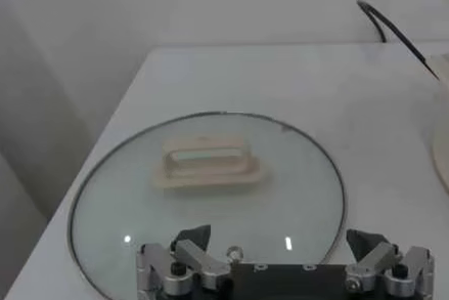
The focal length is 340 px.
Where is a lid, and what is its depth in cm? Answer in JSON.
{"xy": [231, 171], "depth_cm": 32.9}
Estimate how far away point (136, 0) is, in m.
0.580
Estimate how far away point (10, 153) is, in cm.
78.2
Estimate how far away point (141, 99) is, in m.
0.496
